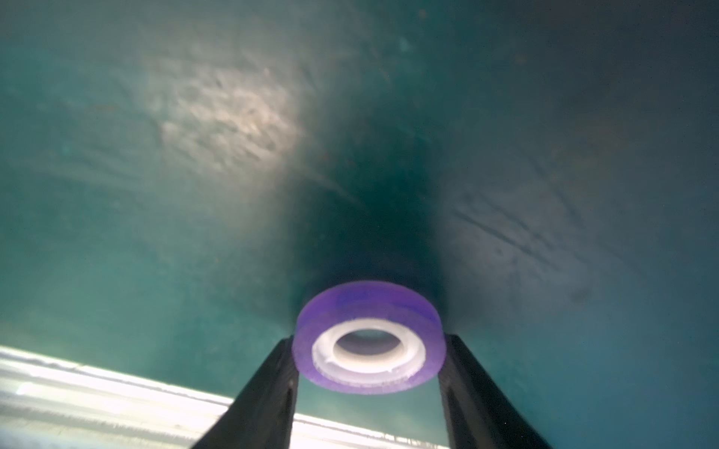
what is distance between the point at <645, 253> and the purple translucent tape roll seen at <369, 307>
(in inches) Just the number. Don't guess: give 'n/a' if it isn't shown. 3.4
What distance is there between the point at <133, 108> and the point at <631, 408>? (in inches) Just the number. 9.5
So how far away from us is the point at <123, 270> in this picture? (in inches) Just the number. 3.3
